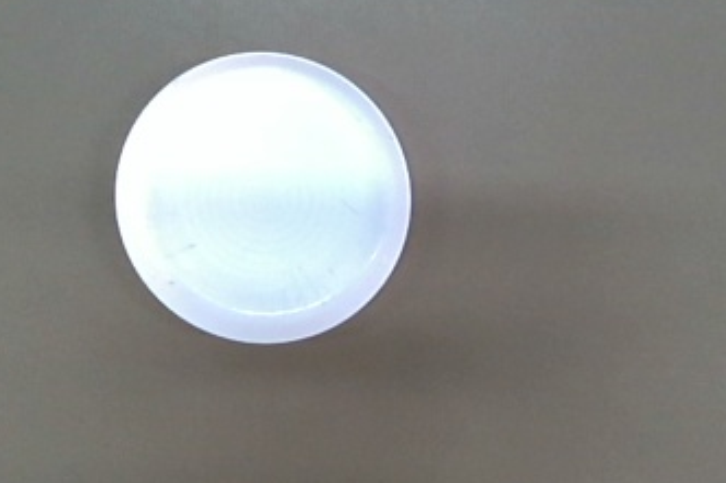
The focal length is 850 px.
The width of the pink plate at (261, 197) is 19 centimeters.
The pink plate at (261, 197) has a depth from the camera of 55 centimeters.
